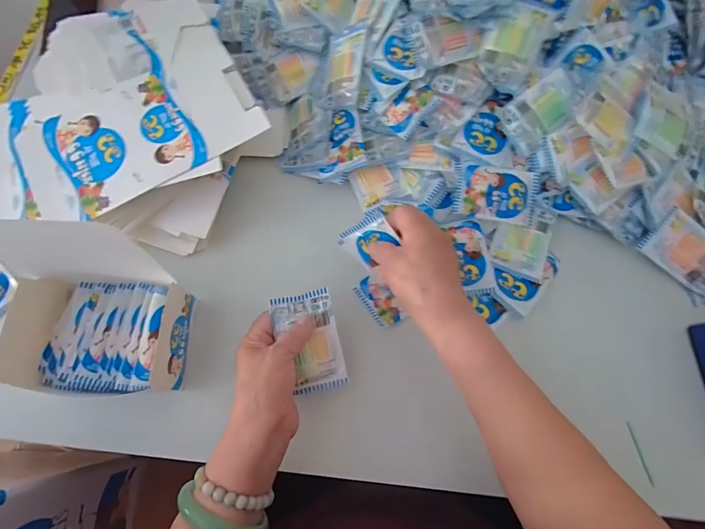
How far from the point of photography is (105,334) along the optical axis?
37.6cm

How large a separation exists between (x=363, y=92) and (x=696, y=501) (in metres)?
0.569

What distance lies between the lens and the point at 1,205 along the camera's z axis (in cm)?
40.1

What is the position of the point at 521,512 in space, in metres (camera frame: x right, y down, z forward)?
(0.136, 0.201, 0.317)

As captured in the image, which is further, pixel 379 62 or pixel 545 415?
pixel 379 62

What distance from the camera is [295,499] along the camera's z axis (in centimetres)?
42.8

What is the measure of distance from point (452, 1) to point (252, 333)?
16.52 inches

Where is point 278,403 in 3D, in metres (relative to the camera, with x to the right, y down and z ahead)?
(-0.063, 0.116, 0.315)

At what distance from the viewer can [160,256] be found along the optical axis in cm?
45.7

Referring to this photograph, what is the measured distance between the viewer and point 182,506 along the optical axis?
11.36 inches

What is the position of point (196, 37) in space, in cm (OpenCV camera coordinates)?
(-19.2, -27.5, 45.9)

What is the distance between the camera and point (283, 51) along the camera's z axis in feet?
1.708

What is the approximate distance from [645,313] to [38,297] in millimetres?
668

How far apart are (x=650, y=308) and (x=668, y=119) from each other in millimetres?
225

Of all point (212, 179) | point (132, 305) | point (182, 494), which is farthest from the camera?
point (212, 179)

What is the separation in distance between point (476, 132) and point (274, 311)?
1.046ft

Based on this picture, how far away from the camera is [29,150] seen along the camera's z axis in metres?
0.411

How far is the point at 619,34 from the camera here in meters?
0.475

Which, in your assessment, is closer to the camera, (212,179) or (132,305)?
(132,305)

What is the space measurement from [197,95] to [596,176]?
472 millimetres

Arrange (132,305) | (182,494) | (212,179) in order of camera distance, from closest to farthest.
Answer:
(182,494)
(132,305)
(212,179)

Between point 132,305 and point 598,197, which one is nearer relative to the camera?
point 132,305

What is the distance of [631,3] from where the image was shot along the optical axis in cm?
48.2
